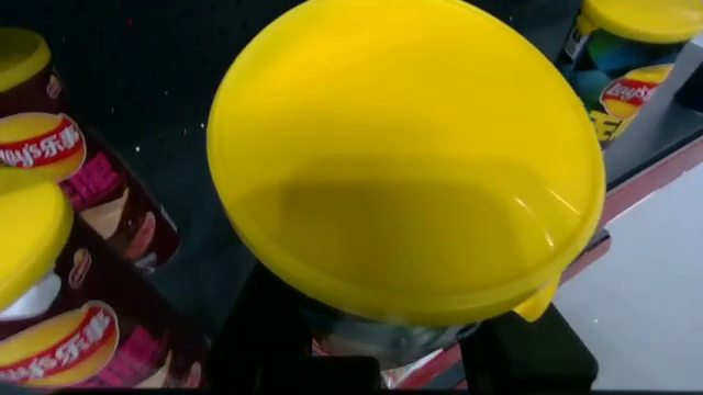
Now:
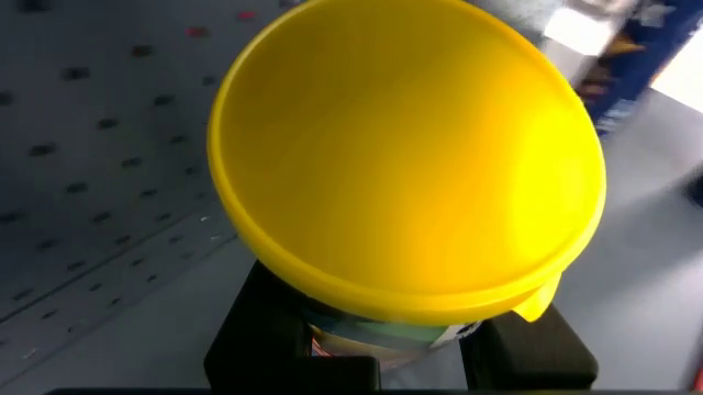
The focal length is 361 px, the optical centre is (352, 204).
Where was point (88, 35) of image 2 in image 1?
out of view
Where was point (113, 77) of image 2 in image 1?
out of view
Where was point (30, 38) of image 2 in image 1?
out of view
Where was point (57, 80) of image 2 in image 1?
out of view
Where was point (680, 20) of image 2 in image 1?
out of view
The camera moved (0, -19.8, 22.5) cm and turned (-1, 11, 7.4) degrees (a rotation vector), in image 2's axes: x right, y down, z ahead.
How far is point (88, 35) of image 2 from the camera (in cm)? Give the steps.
Same point in image 1: out of view, so can't triangulate
Estimated depth ≈ 15.6 cm
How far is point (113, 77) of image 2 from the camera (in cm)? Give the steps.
Same point in image 1: out of view, so can't triangulate
Estimated depth ≈ 17.3 cm
